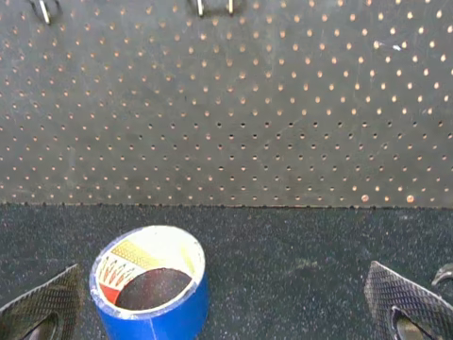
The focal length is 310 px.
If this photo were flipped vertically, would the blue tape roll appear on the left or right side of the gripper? Left.
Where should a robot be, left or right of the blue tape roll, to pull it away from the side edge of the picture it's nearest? Right.
